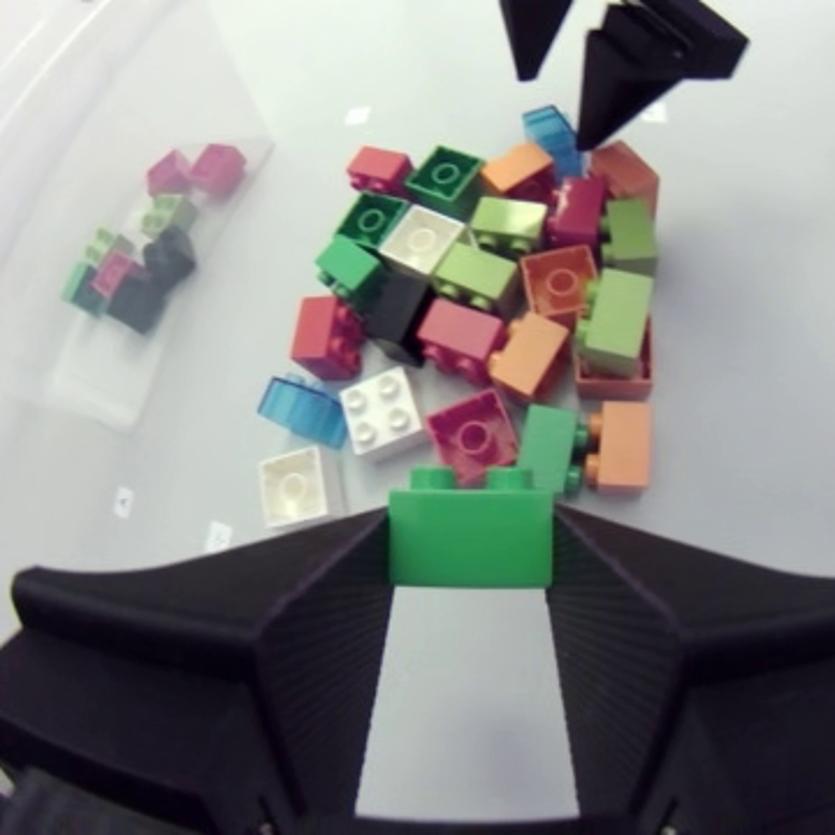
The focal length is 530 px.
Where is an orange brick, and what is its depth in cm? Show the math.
Pixel: (527, 362)
Edge pixels: (510, 394), (547, 321)
Apparent span = sqrt((547 - 510)^2 + (394 - 321)^2) = 82 px
Real span ≈ 3.3 cm
Depth = focal length * real span / apparent span = 530 * 3.3 / 82 = 21.3 cm
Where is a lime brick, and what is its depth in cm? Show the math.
Pixel: (476, 277)
Edge pixels: (439, 265), (516, 292)
Apparent span = sqrt((516 - 439)^2 + (292 - 265)^2) = 82 px
Real span ≈ 3.6 cm
Depth = focal length * real span / apparent span = 530 * 3.6 / 82 = 23.3 cm
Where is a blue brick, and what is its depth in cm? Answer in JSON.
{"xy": [300, 407], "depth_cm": 22.1}
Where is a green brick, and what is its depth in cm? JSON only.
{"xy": [472, 534], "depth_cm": 9.9}
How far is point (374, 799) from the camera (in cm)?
18.2
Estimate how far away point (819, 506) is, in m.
0.18
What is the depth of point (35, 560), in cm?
27.1
